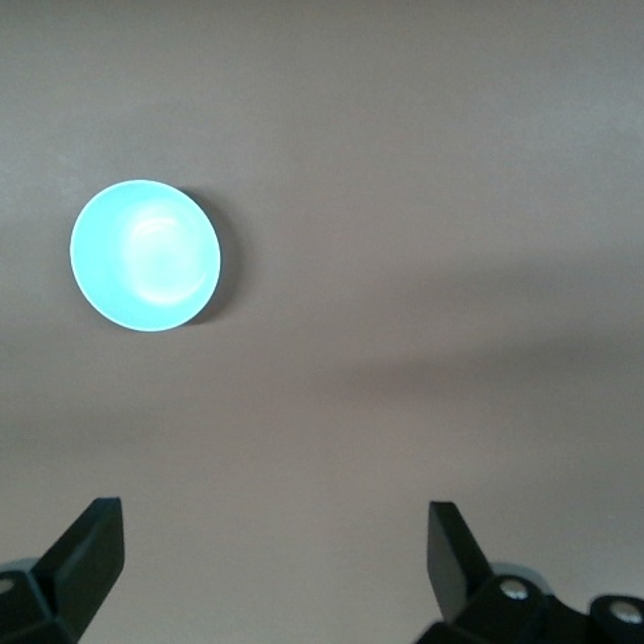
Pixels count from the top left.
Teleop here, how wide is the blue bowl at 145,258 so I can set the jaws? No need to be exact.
12 centimetres

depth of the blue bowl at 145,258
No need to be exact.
45 centimetres

